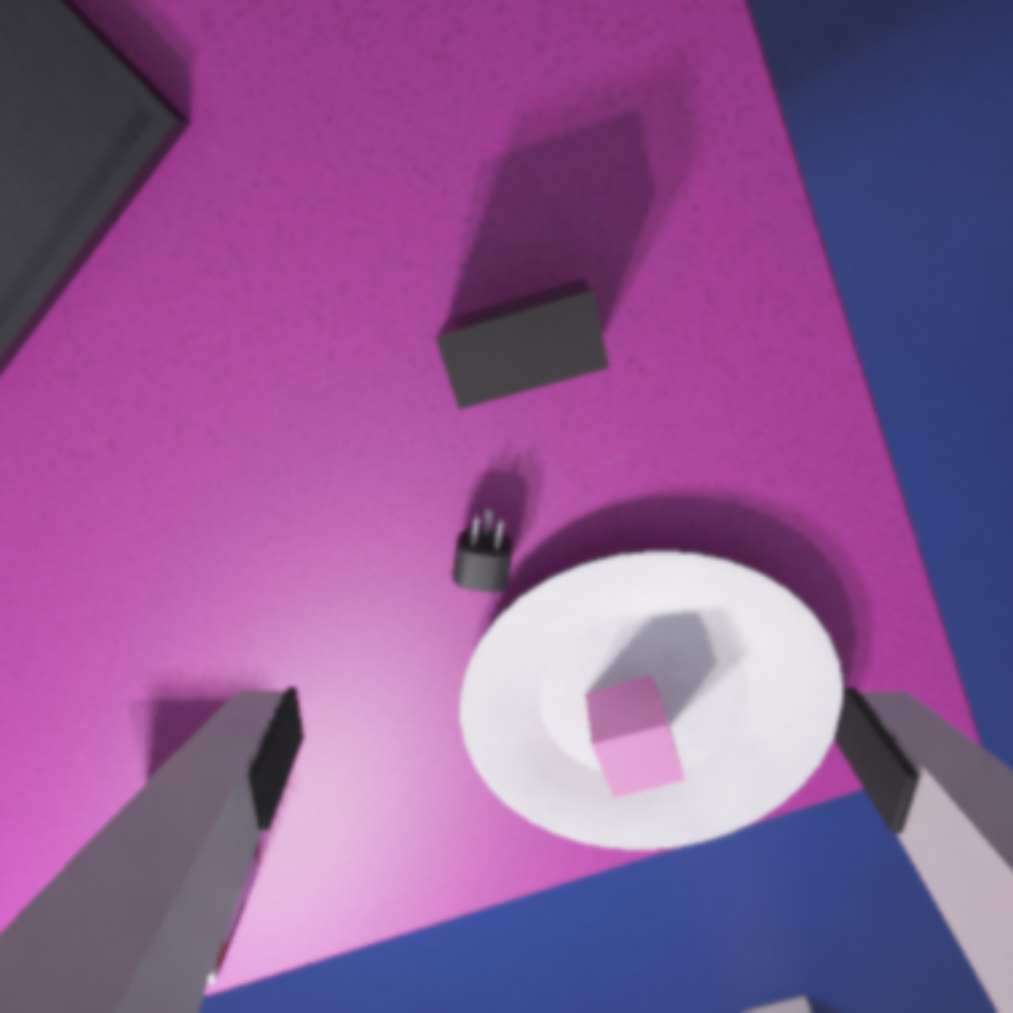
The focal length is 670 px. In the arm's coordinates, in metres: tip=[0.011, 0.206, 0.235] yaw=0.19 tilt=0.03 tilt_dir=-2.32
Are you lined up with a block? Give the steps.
Block: at (523, 344)
Spot straight below the gripper: (539, 387)
Gap right in the image ≈ -0.007 m
Gap up in the image ≈ 0.019 m
Image right, in the arm's axes = (cos(yaw), sin(yaw)) = (cos(0.19), sin(0.19)) = (0.982, 0.189)
Image up, in the arm's axes = (-sin(yaw), cos(yaw)) = (-0.189, 0.982)
Move = gap right * image right + gap up * image up = -0.007 * (0.982, 0.189) + 0.019 * (-0.189, 0.982) = (-0.010, 0.017) m
Target = tip + move = (0.011, 0.206) + (-0.010, 0.017) = (0.001, 0.223) m
Distance to move = sqrt((-0.010)^2 + 0.017^2) = 0.01972 m
Lined up (within 0.02 m)? 0.01972 < 0.02, so yes
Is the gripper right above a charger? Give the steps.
Charger: at (483, 556)
Spot straight below the gripper: (539, 387)
Gap right in the image ≈ -0.027 m
Gap up in the image ≈ -0.096 m
Image right, in the arm's axes = (cos(yaw), sin(yaw)) = (cos(0.19), sin(0.19)) = (0.982, 0.189)
Image up, in the arm's axes = (-sin(yaw), cos(yaw)) = (-0.189, 0.982)
Move = gap right * image right + gap up * image up = -0.027 * (0.982, 0.189) + (-0.096) * (-0.189, 0.982) = (-0.008, -0.099) m
Target = tip + move = (0.011, 0.206) + (-0.008, -0.099) = (0.003, 0.107) m
Distance to move = sqrt((-0.008)^2 + (-0.099)^2) = 0.099 m
Lined up (within 0.02 m)? 0.099 >= 0.02, so no
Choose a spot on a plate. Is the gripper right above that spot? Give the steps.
Plate: at (708, 679)
Spot straight below the gripper: (539, 387)
Gap right in the image ≈ 0.107 m
Gap up in the image ≈ -0.193 m
Image right, in the arm's axes = (cos(yaw), sin(yaw)) = (cos(0.19), sin(0.19)) = (0.982, 0.189)
Image up, in the arm's axes = (-sin(yaw), cos(yaw)) = (-0.189, 0.982)
Move = gap right * image right + gap up * image up = 0.107 * (0.982, 0.189) + (-0.193) * (-0.189, 0.982) = (0.142, -0.169) m
Target = tip + move = (0.011, 0.206) + (0.142, -0.169) = (0.153, 0.037) m
Distance to move = sqrt(0.142^2 + (-0.169)^2) = 0.221 m
Lined up (within 0.02 m)? 0.221 >= 0.02, so no
